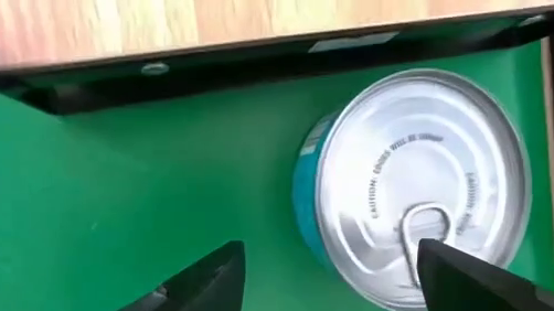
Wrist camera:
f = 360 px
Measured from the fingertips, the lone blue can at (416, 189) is 4.7cm away.
